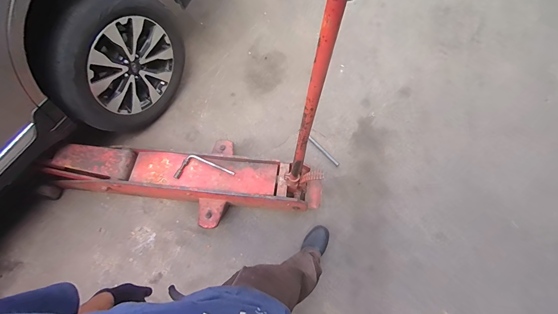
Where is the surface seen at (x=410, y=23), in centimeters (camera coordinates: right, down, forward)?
(98.8, -100.5, 211.2)

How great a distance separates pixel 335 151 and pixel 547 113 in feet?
4.367

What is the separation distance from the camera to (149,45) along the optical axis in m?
1.493

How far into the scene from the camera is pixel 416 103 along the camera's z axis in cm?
176.6

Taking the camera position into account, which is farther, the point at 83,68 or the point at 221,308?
the point at 83,68

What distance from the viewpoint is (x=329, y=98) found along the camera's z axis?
180.8 centimetres

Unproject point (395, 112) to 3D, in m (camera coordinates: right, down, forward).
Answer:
(0.711, -0.272, 1.717)

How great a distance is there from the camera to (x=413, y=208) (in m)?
1.494

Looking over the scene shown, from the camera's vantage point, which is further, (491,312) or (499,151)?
(499,151)

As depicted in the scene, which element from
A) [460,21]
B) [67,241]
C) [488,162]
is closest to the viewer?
[67,241]

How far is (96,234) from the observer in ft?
5.160

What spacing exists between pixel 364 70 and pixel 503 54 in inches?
42.87

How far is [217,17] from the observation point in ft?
7.222

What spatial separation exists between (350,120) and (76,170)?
5.014 feet

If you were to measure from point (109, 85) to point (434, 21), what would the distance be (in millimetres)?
2228

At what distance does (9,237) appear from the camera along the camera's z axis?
151.8 cm

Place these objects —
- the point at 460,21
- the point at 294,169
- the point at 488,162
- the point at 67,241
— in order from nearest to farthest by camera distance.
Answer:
the point at 294,169
the point at 67,241
the point at 488,162
the point at 460,21

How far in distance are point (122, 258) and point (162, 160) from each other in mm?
561

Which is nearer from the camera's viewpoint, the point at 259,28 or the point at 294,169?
the point at 294,169

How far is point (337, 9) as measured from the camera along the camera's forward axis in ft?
1.586

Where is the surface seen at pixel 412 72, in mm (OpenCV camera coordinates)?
(915, -574, 1917)

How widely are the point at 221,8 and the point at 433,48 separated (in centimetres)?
164.1

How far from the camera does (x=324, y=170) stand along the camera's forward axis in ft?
5.235
